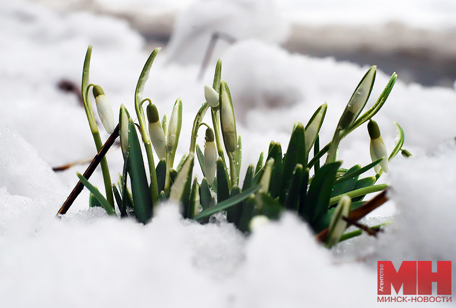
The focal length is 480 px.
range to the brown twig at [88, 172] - 22.4 cm
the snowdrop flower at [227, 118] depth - 20.6 cm
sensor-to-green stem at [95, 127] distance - 22.0 cm
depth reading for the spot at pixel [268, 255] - 16.0 cm
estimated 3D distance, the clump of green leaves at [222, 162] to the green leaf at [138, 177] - 3.7 cm
